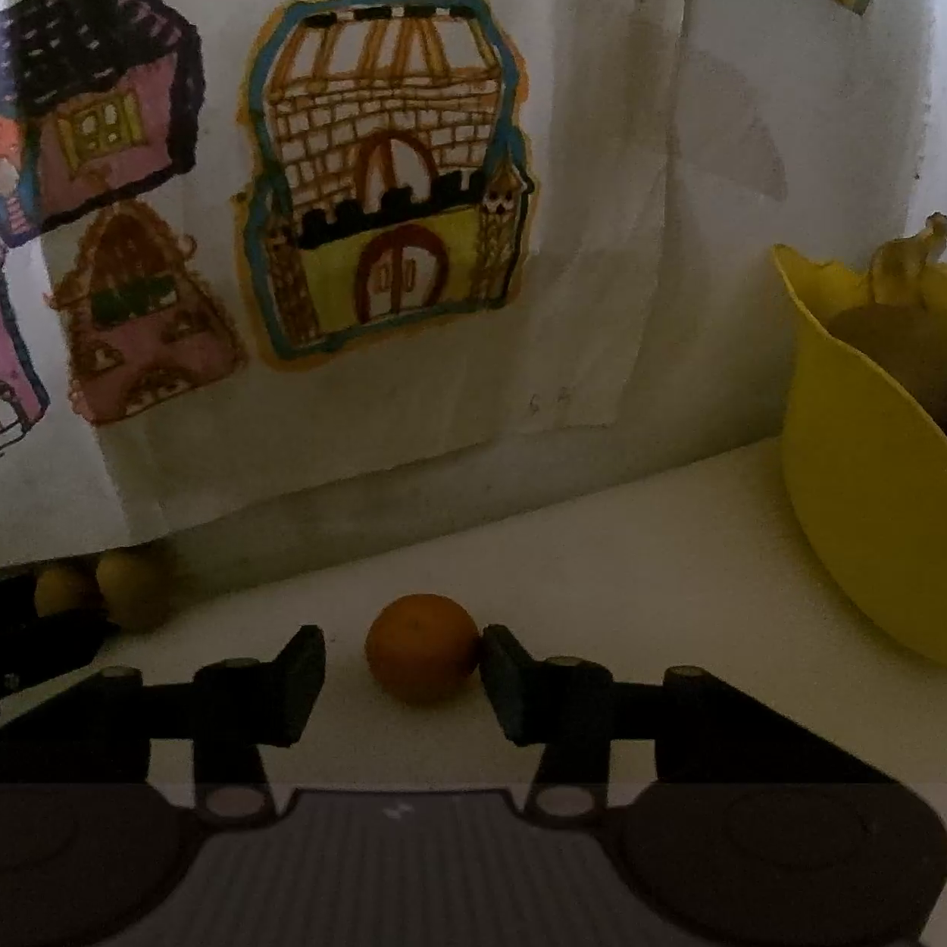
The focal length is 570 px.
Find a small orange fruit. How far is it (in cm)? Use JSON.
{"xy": [423, 645], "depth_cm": 15.3}
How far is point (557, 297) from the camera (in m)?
0.17
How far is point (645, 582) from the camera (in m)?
0.20
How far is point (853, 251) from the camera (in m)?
0.20
